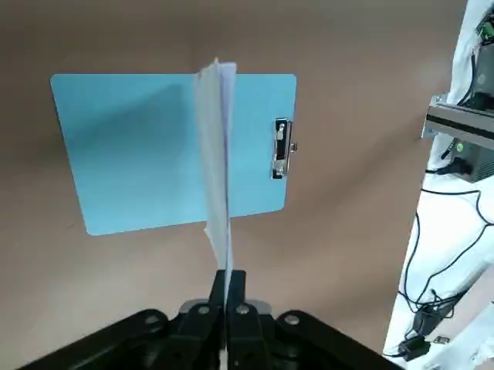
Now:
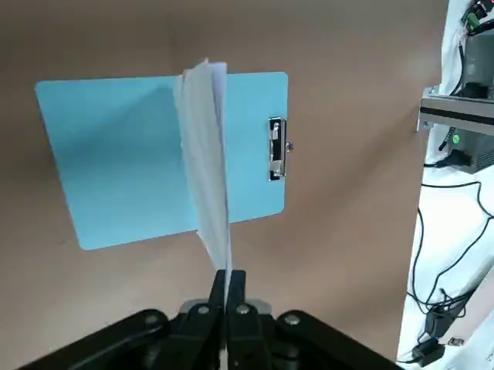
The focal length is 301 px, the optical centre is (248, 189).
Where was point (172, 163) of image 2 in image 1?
[178, 158]
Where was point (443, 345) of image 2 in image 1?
[429, 343]
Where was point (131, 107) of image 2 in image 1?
[141, 102]
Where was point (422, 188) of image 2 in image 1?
[422, 193]
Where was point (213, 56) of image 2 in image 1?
[224, 56]
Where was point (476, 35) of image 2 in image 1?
[490, 44]
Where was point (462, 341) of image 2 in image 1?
[448, 339]
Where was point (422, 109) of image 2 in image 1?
[428, 116]
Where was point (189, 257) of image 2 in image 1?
[190, 247]
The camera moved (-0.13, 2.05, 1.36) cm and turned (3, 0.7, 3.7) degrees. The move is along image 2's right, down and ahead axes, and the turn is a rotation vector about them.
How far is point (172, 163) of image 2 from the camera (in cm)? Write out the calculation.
In image 1: (178, 158)
Lens distortion: small
Without the rotation = (178, 158) rotated by (-3, -0.7, -3.7) degrees = (173, 178)
Shift in y = 178 - 163 = 15 px
Pixels from centre = 178 - 189 = -11 px
Depth = (focal length × move down - pixels from centre × move ahead) / shift = (301 × 2.05 - (-11) × 1.36) / 15 = (617.05 - (-14.96)) / 15 = 632.01 / 15 = 42.1 cm
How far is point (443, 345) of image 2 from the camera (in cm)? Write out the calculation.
In image 1: (429, 343)
Lens distortion: small
Without the rotation = (429, 343) rotated by (-3, -0.7, -3.7) degrees = (439, 350)
Shift in y = 350 - 345 = 5 px, too small to triangulate
Depth ≈ 87.0 cm
